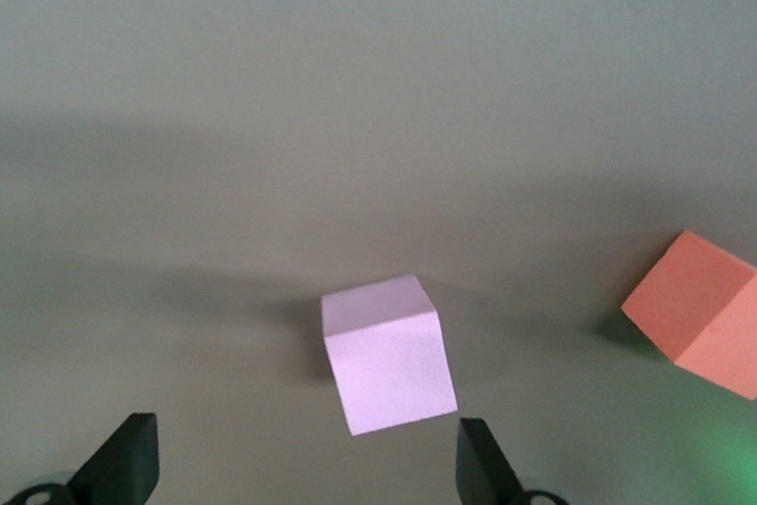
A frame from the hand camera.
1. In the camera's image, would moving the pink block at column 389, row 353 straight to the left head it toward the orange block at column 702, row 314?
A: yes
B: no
B
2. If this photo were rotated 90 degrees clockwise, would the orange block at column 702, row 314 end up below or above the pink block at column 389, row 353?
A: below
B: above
A
